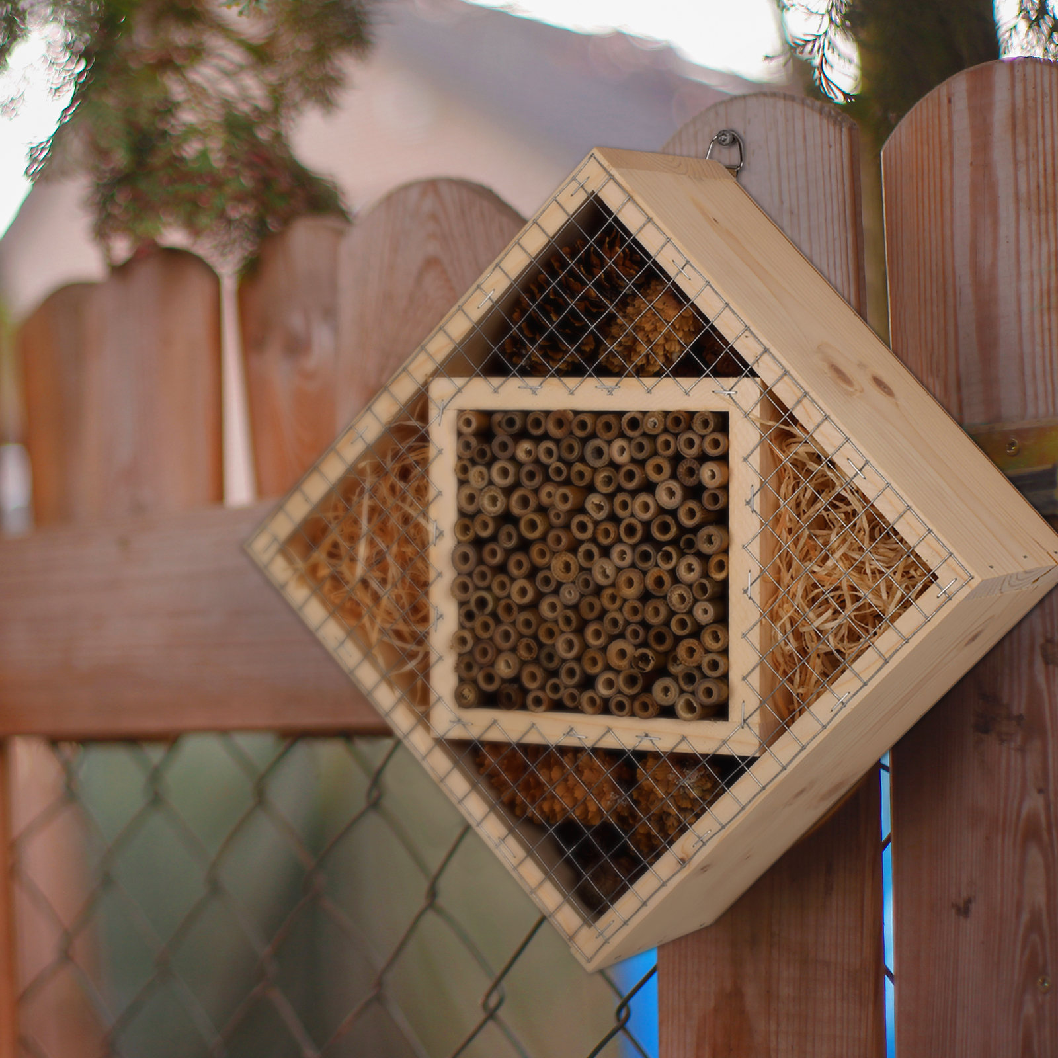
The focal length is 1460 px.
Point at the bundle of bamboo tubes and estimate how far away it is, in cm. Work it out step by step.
Location: (592, 562)
Opposite edges: (576, 412), (613, 714)
Size in pixels = √((613 − 576)² + (714 − 412)²) = 304 px
Actual size ≈ 15.5 cm
Distance = focal length × actual size / size in pixels = 1460 × 15.5 / 304 = 74.4 cm
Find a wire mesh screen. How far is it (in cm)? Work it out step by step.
Location: (606, 557)
Opposite edges: (574, 176), (650, 899)
Size in pixels = √((650 − 574)² + (899 − 176)²) = 727 px
Actual size ≈ 37.2 cm
Distance = focal length × actual size / size in pixels = 1460 × 37.2 / 727 = 74.7 cm
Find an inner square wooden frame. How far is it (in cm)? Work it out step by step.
Location: (740, 563)
Opposite edges: (576, 379), (639, 744)
Size in pixels = √((639 − 576)² + (744 − 379)²) = 370 px
Actual size ≈ 18.6 cm
Distance = focal length × actual size / size in pixels = 1460 × 18.6 / 370 = 73.4 cm
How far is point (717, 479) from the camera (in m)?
0.71
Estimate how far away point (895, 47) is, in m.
0.94
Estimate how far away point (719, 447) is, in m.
0.72
